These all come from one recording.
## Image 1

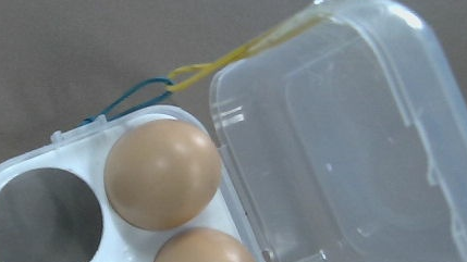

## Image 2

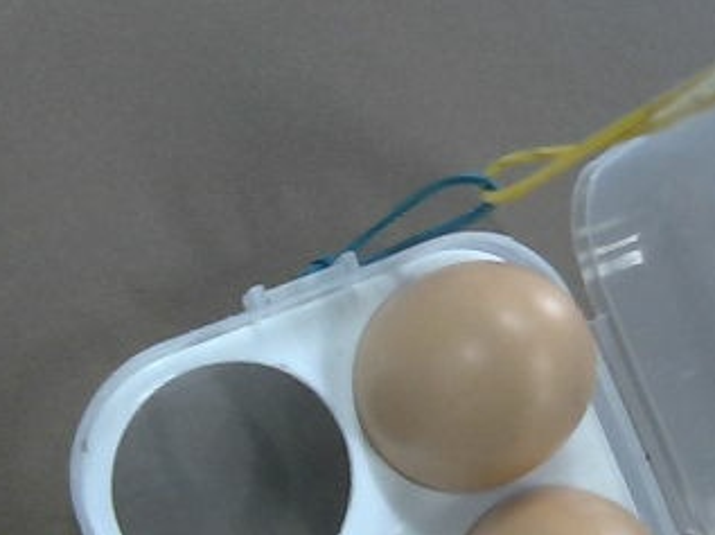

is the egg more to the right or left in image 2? right
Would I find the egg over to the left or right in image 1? left
